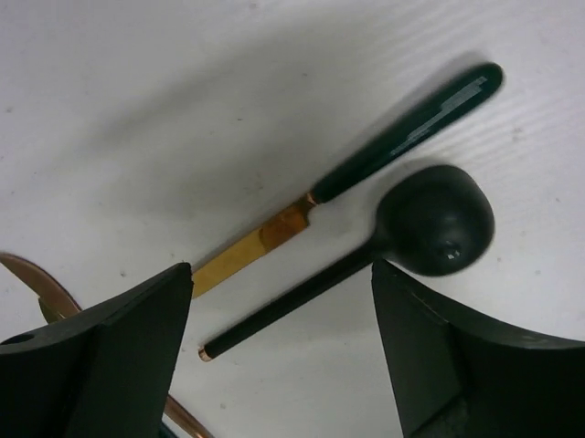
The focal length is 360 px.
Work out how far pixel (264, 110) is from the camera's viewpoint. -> 0.142 m
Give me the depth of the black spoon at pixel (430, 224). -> 0.141 m
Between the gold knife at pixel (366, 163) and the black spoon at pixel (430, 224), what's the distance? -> 0.035 m
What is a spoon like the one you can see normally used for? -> It is normally used for scooping, stirring or eating food.
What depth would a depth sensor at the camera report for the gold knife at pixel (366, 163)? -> 0.144 m
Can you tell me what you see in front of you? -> I see a knife with a gold blade and a dark green handle beside a dark spoon on a pale surface, with part of another gold-coloured item at the lower left and my two black gripper fingers at the bottom.
